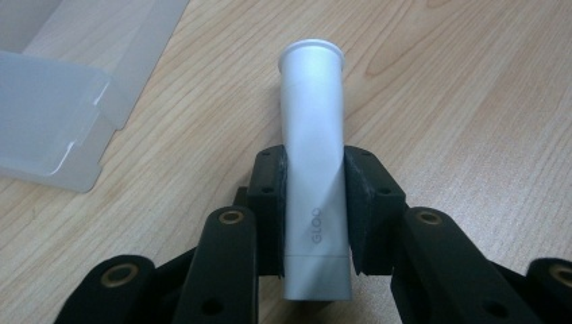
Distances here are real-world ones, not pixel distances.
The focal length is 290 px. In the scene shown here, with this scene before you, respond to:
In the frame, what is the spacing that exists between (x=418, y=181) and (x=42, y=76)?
149 mm

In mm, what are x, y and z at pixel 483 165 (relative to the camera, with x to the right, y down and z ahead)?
(80, 1, 118)

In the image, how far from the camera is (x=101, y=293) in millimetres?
53

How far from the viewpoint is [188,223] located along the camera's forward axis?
109mm

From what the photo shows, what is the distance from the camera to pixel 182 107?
12.9cm

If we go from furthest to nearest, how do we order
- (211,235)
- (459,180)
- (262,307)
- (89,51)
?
(89,51)
(459,180)
(262,307)
(211,235)

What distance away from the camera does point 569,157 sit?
11.9 centimetres

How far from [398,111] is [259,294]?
94mm

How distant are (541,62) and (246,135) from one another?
0.14 metres

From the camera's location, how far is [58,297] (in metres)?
0.10

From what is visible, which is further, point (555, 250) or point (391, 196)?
point (555, 250)

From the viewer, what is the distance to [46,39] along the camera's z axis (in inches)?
5.80

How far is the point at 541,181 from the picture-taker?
11.5 centimetres

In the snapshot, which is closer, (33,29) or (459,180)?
(459,180)

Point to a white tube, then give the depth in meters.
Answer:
[313, 162], 0.089 meters

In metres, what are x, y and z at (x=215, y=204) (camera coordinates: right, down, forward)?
(-0.027, 0.016, 0.111)

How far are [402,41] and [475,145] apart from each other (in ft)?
0.20

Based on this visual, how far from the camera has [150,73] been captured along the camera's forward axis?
13.7cm
